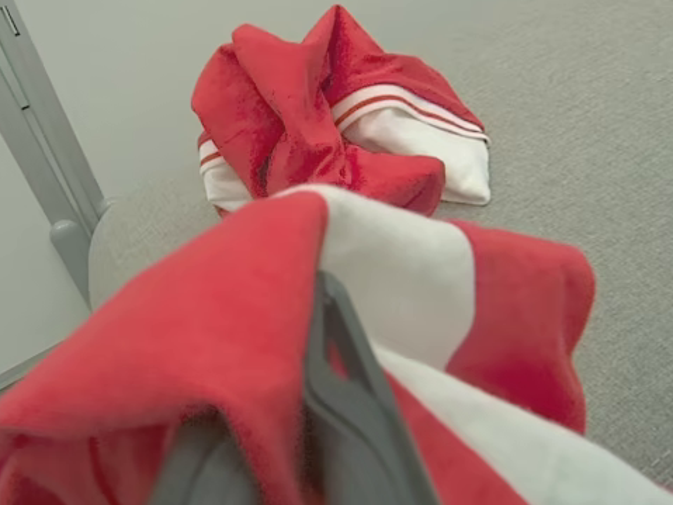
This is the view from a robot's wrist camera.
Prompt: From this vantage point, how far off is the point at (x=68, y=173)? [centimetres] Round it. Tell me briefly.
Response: Along the camera's viewing axis, the point at (x=68, y=173) is 86 cm out.

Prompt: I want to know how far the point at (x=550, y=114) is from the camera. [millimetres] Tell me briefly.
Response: Seen from the camera, the point at (x=550, y=114) lies at a depth of 442 mm.

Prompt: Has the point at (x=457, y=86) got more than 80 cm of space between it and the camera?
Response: nope

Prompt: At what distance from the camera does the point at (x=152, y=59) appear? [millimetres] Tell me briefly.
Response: The estimated depth of the point at (x=152, y=59) from the camera is 862 mm.

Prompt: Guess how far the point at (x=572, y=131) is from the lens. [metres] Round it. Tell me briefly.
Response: Relative to the camera, the point at (x=572, y=131) sits at a depth of 0.42 m.

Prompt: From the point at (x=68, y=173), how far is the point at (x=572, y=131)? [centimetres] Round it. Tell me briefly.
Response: Going straight from the point at (x=68, y=173) to the point at (x=572, y=131) covers 65 cm.

